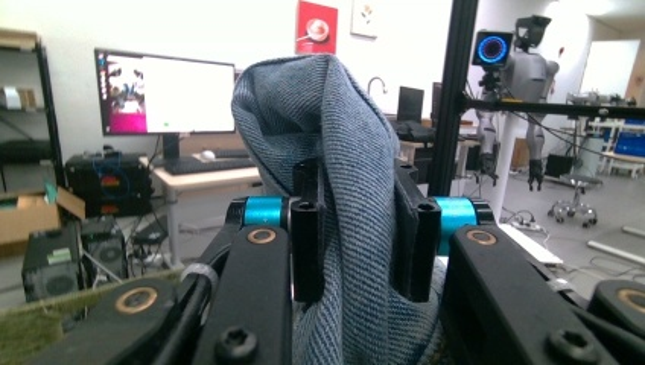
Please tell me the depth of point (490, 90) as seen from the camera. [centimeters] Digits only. 138.8
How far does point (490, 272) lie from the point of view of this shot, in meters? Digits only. 0.063
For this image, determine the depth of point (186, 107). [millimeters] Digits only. 1611
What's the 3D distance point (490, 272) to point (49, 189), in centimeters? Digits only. 268.6
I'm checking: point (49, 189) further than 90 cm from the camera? Yes
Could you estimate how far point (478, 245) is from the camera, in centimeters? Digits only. 7.1
